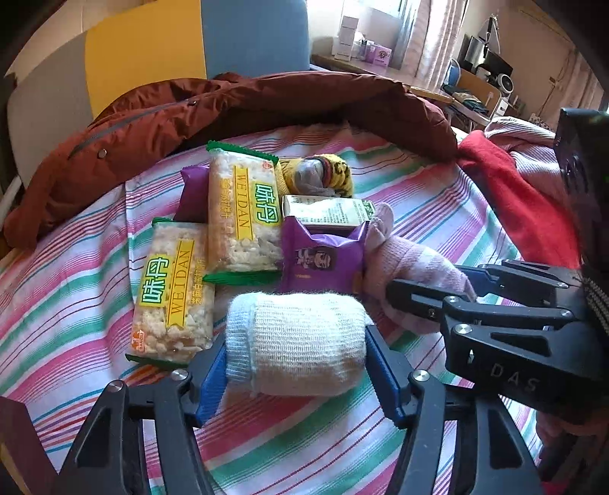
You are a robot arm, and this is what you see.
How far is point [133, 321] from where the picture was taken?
11.0 cm

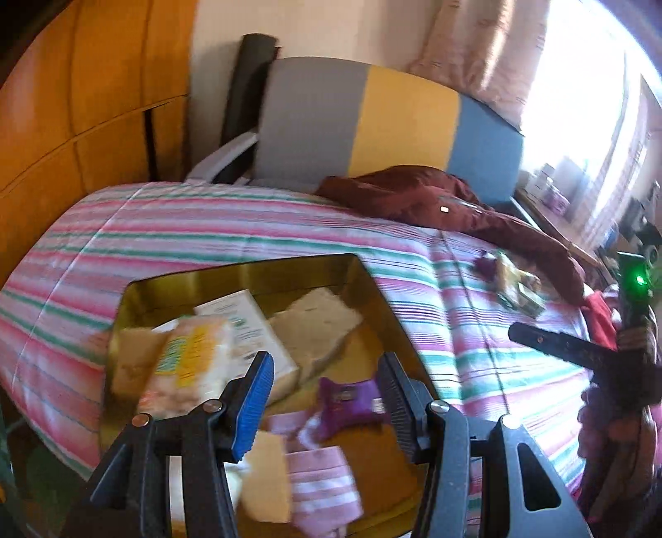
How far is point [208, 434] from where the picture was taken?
6.1 cm

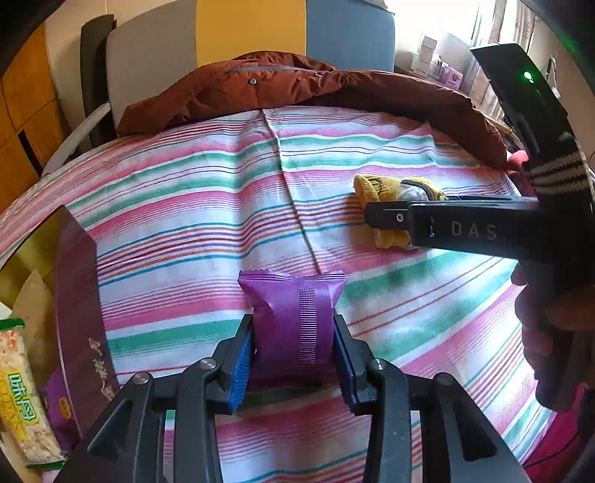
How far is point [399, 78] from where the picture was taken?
25.2 cm

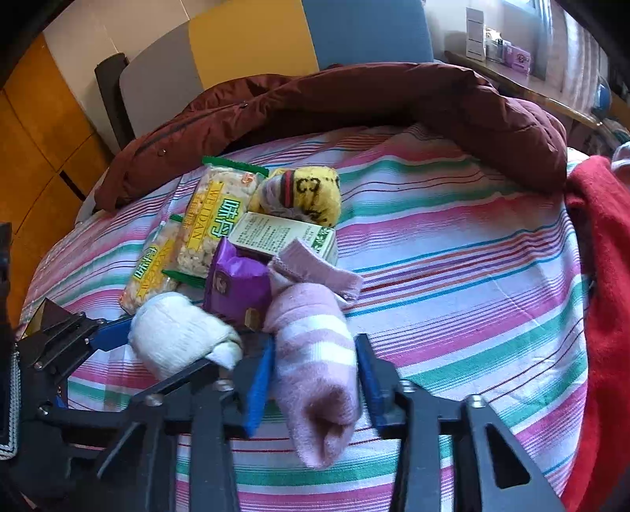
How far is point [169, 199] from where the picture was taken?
25.7 cm

